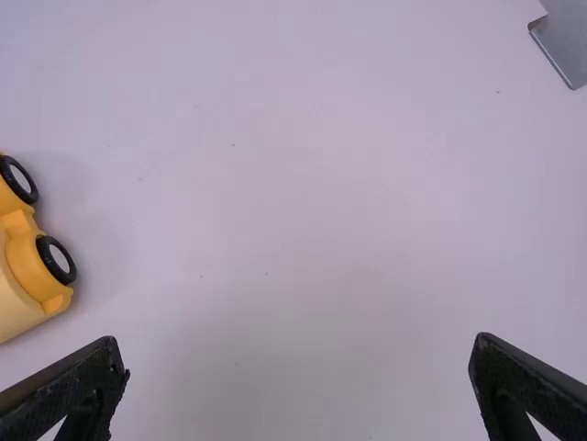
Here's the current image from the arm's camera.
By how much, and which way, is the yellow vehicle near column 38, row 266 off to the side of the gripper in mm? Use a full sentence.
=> With respect to the gripper tips, the lateral displacement of the yellow vehicle near column 38, row 266 is 115 millimetres left.
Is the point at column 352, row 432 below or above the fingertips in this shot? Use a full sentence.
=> In the shot, the point at column 352, row 432 is below the fingertips.
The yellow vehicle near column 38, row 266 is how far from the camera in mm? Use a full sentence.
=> Along the camera's viewing axis, the yellow vehicle near column 38, row 266 is 159 millimetres out.
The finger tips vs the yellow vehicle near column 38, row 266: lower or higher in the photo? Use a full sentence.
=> In the photo, the finger tips appear lower than the yellow vehicle near column 38, row 266.
